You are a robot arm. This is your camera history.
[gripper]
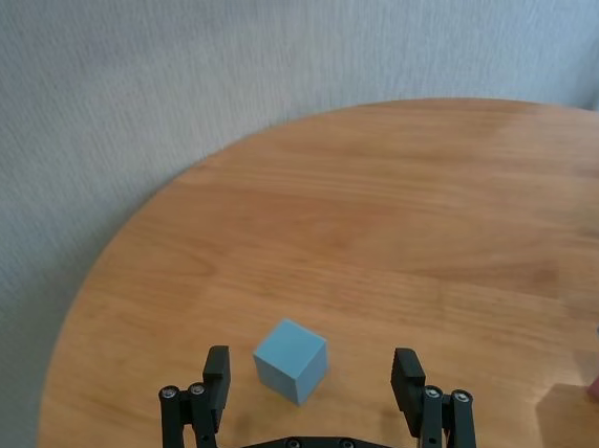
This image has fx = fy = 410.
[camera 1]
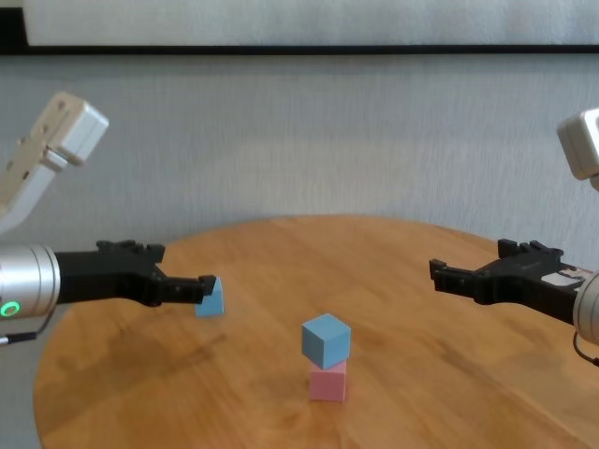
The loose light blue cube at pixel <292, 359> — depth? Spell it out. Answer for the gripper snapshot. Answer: Nine inches
